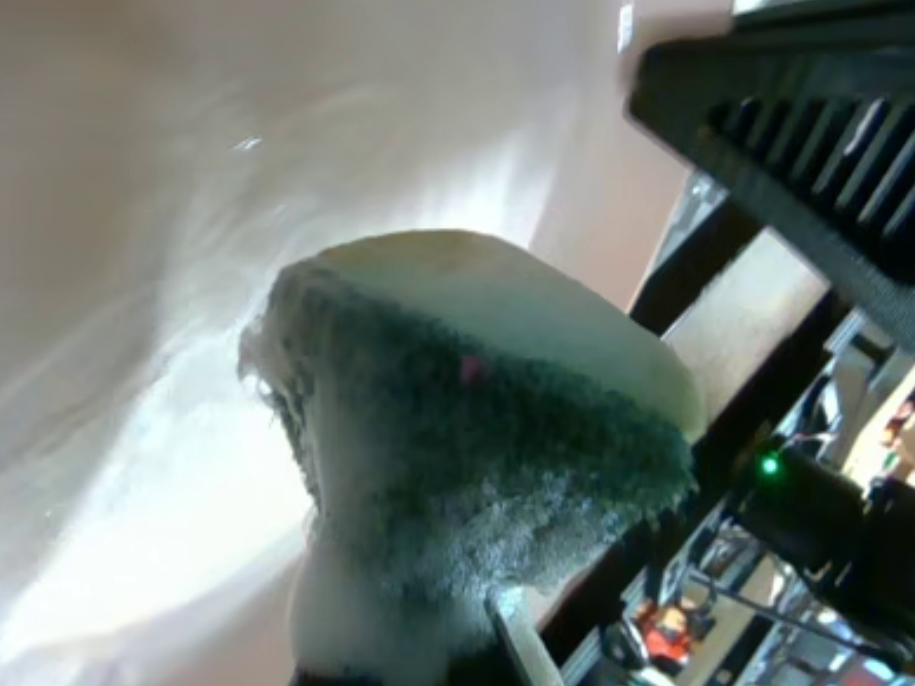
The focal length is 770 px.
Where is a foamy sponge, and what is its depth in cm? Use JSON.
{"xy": [491, 411], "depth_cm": 7.8}
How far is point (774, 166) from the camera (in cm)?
14.4
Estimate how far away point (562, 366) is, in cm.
8.1
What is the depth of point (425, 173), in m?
0.161
